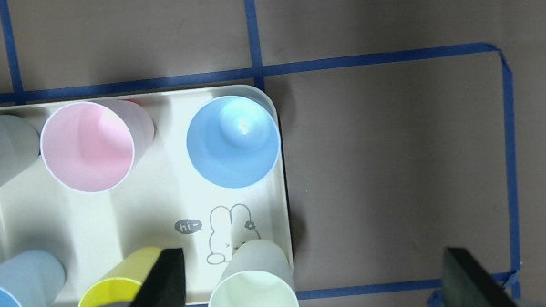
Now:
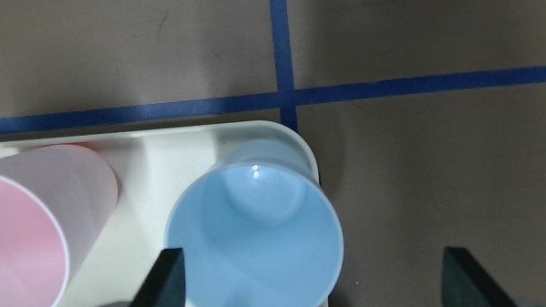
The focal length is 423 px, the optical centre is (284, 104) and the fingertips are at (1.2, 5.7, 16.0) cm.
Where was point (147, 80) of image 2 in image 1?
[171, 61]
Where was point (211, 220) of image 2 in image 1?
[211, 142]
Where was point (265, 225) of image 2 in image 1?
[245, 151]
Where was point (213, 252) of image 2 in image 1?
[213, 158]
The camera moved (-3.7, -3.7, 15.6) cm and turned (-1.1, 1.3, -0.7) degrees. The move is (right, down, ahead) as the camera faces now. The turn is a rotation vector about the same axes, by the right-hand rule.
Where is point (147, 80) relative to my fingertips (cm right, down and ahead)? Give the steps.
Same point in image 1: (171, 61)
Lens distortion: small
Corrected for the turn = (171, 61) rotated by (1.1, -1.3, 0.7) degrees = (161, 51)
Shift in y = 51 − 80 = -29 px
Pixels from centre = 51 − 104 = -53 px
Depth = (focal length × move down − pixels from centre × move ahead) ÷ shift = (423 × (-3.7) − (-53) × 15.6) ÷ (-29) = (-1565.1 − (-826.8)) ÷ (-29) = -738.3 ÷ (-29) = 25.5 cm
Right of the camera = (x − centre x) × depth ÷ focal length = (147 − 284) × 25.5 ÷ 423 = -8.3 cm
Down from the camera = (y − centre y) × depth ÷ focal length = (80 − 104) × 25.5 ÷ 423 = -1.4 cm
From the fingertips = (right, down, depth) − fingertips = (-8.3, -1.4, 25.5) − (1.2, 5.7, 16.0) = (-9.5, -7.1, 9.5) cm
Is that point where the fingertips would close? no
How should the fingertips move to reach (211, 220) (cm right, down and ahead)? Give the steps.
Same point in image 1: (211, 142)
Lens distortion: small
Corrected for the turn = (211, 142) rotated by (1.1, -1.3, 0.7) degrees = (201, 133)
Shift in y = 133 − 220 = -87 px
Pixels from centre = 133 − 104 = 29 px
Depth = (focal length × move down − pixels from centre × move ahead) ÷ shift = (423 × (-3.7) − 29 × 15.6) ÷ (-87) = (-1565.1 − 452.4) ÷ (-87) = -2017.5 ÷ (-87) = 23.2 cm
Right of the camera = (x − centre x) × depth ÷ focal length = (211 − 284) × 23.2 ÷ 423 = -4.0 cm
Down from the camera = (y − centre y) × depth ÷ focal length = (220 − 104) × 23.2 ÷ 423 = 6.4 cm
From the fingertips = (right, down, depth) − fingertips = (-4.0, 6.4, 23.2) − (1.2, 5.7, 16.0) = (-5.2, 0.7, 7.2) cm
Is that point where the fingertips would close? no
